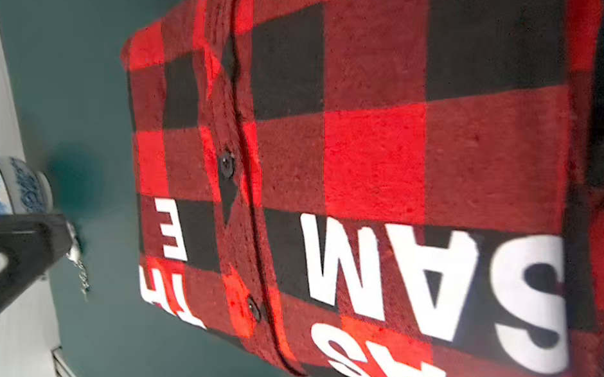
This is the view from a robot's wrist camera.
1. I'd like to know how much farther point (385, 144) is than point (542, 41) from where the camera is.
I'd say 3.3 cm.
2. Tell me the distance from the camera to point (63, 103).
It's roughly 44.5 cm from the lens.
3. Point (63, 103) is how far from point (332, 45)?
About 39.2 cm.
4. How far is point (332, 45) from where the picture was taken?
I'd say 16.7 cm.
5. Compute the depth of point (508, 306) in camera coordinates.
Its depth is about 14.1 cm.
6. How far back from the lens is point (337, 225)?
It's about 17.9 cm away.
7. Could you check if point (7, 87) is closer to the camera than 80 cm? Return a boolean.
True
